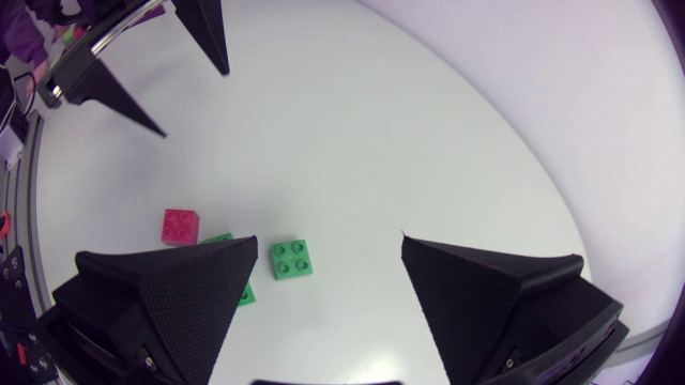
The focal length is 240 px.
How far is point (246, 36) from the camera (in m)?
0.375
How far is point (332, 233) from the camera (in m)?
0.235
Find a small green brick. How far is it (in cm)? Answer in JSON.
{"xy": [291, 258], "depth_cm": 19.6}
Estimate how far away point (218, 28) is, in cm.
13.6
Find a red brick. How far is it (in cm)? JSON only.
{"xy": [180, 226], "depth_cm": 18.3}
